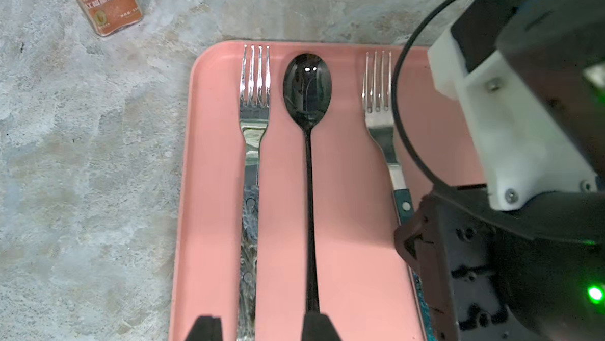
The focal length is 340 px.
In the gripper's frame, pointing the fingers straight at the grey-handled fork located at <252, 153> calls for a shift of 8 mm to the left and 42 mm down.
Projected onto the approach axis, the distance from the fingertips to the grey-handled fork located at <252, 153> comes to 163 mm.
